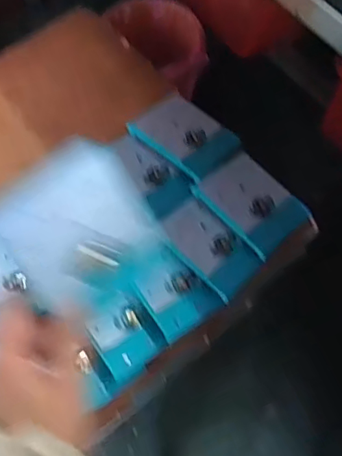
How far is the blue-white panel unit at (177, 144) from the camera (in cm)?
64.0
